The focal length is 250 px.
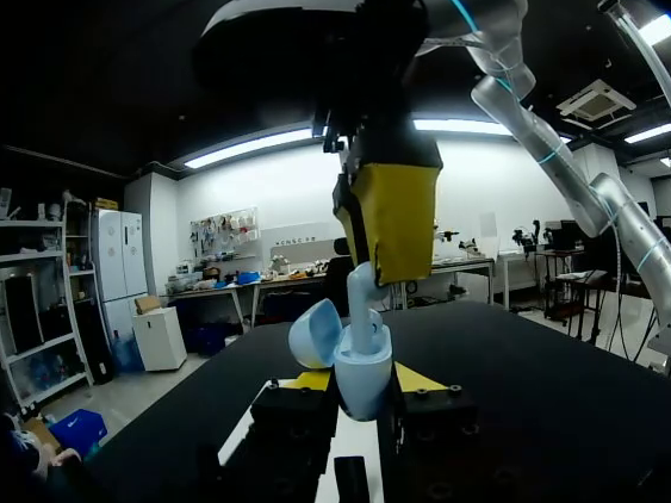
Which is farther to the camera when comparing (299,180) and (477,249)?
(299,180)

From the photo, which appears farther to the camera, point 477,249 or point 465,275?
point 465,275

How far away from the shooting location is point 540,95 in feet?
7.536

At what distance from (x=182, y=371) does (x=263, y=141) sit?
9.107 feet

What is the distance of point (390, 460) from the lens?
15.6 cm

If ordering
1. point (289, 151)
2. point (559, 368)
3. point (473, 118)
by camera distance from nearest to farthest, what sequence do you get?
point (559, 368)
point (473, 118)
point (289, 151)

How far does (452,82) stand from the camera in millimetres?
2579

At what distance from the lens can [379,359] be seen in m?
0.091

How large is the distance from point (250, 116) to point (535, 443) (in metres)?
3.636

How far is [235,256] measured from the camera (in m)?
3.262

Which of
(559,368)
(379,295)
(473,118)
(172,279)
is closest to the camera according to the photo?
(379,295)

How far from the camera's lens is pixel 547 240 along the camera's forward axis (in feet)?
8.055

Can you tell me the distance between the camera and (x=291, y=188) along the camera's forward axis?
3261mm

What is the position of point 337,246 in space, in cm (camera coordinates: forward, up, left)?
(213.6, 4.6, -2.0)

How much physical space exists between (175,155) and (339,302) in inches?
123.00

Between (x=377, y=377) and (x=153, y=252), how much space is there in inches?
149.25

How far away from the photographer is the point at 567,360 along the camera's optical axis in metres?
0.215

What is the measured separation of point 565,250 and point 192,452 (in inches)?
120.40

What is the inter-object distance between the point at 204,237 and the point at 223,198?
631mm

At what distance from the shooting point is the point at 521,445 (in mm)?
124

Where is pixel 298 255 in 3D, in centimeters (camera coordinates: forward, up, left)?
(316.1, -4.9, 46.7)

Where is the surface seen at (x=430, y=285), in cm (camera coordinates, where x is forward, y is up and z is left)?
(291.8, -41.2, -116.7)

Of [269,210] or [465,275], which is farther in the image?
[269,210]
